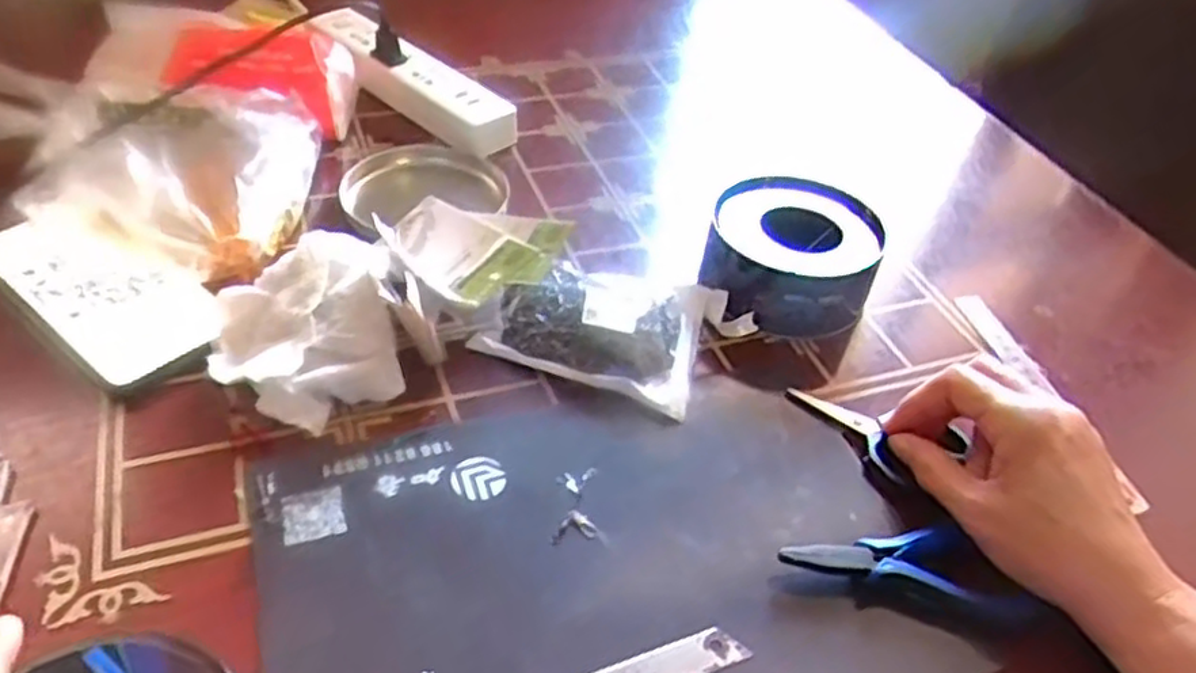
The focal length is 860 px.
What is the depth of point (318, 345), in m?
0.45
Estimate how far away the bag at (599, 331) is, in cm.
50.8
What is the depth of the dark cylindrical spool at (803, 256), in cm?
53.8
